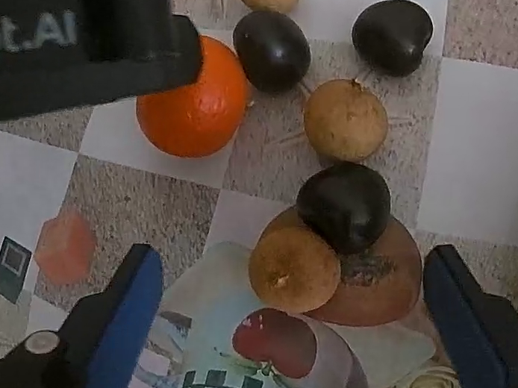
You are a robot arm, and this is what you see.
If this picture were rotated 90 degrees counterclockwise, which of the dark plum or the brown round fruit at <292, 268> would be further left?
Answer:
the dark plum
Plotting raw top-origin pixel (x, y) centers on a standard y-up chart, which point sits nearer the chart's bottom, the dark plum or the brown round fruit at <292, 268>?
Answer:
the dark plum
